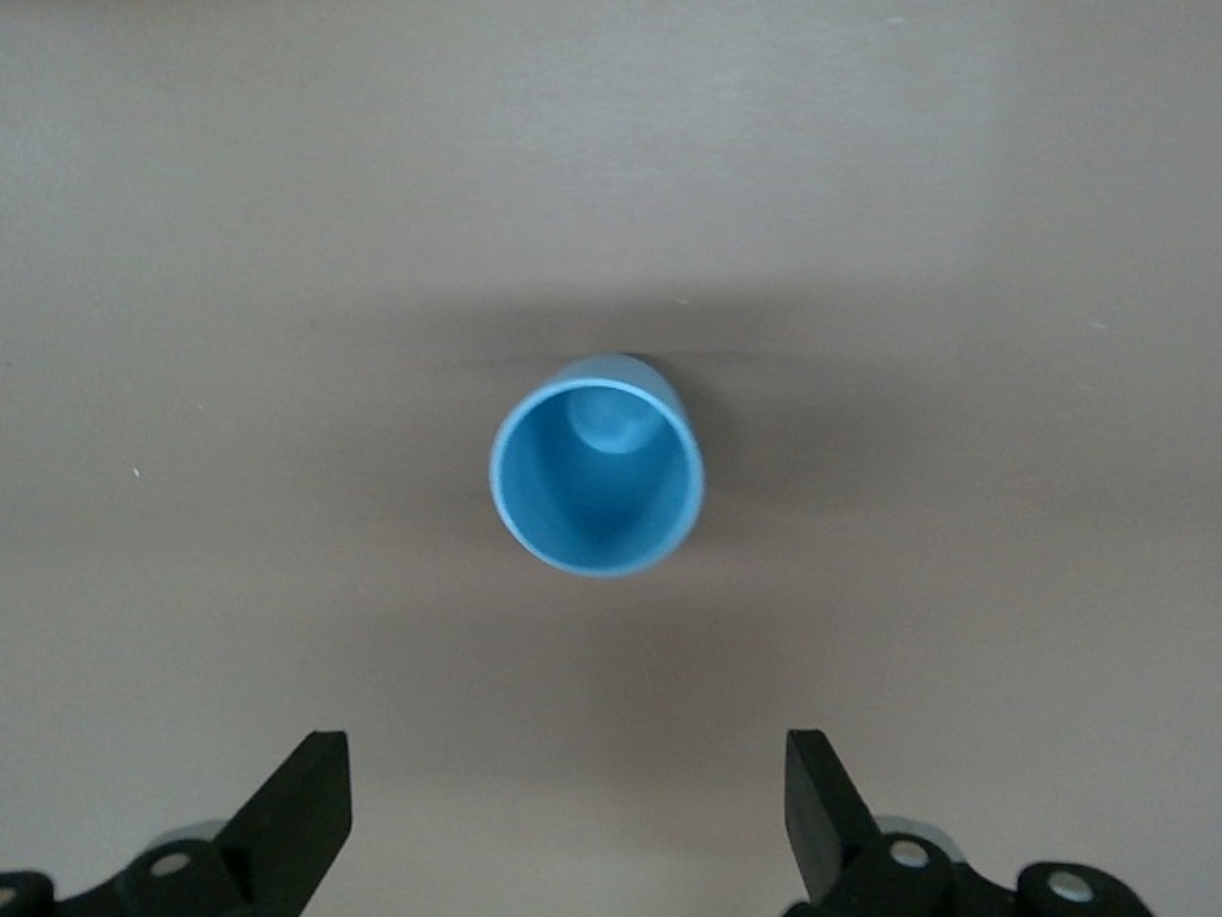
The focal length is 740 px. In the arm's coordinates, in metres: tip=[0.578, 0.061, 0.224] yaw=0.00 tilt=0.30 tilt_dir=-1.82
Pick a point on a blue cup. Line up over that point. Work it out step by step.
Blue cup: pixel (596, 472)
Going straight down, the gripper lands at: (629, 423)
Gap right in the image ≈ -0.015 m
Gap up in the image ≈ -0.022 m
Image right, in the arm's axes = (cos(yaw), sin(yaw)) = (cos(0.00), sin(0.00)) = (1.000, 0.000)
Image up, in the arm's axes = (-sin(yaw), cos(yaw)) = (0.000, 1.000)
Move = gap right × image right + gap up × image up = -0.015 × (1.000, 0.000) + (-0.022) × (0.000, 1.000) = (-0.015, -0.022) m
Target = tip + move = (0.578, 0.061) + (-0.015, -0.022) = (0.563, 0.039) m
Length of the move = √((-0.015)² + (-0.022)²) = 0.027 m
Lined up before the move (within 0.02 m)? 0.027 ≥ 0.02, so no
